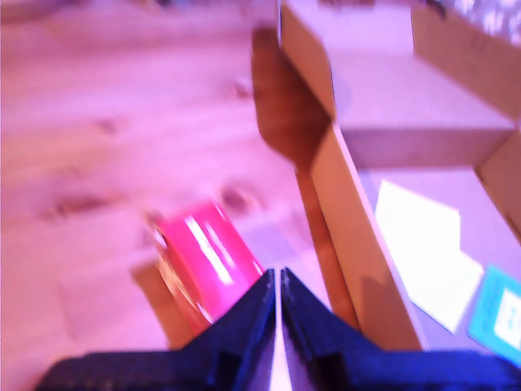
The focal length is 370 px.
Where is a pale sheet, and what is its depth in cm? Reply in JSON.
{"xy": [426, 257], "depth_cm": 32.4}
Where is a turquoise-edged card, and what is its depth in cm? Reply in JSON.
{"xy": [500, 313], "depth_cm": 30.4}
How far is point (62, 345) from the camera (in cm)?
23.5
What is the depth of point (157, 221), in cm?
29.8
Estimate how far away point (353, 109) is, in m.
0.333
